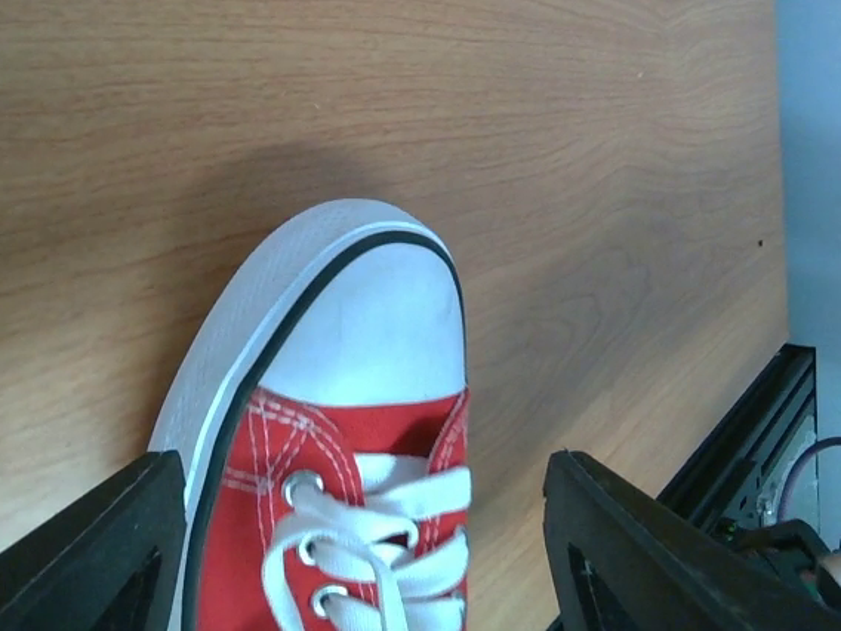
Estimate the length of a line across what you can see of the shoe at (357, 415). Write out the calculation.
Real size ≈ 8.0 cm
Edges: (160, 415), (467, 415)
Apparent size = 467 - 160 = 307 px
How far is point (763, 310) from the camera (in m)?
0.487
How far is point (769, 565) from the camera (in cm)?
15.9
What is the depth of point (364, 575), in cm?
14.1
